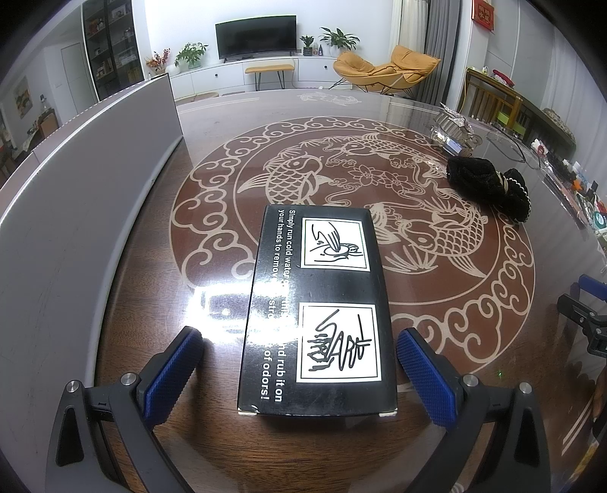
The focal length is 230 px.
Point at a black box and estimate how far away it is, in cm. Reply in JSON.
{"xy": [316, 314], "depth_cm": 9.2}
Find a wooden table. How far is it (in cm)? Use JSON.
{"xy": [125, 266], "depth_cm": 14.6}
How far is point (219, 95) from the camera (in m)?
2.12
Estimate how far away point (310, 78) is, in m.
2.03
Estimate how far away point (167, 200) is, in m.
0.19
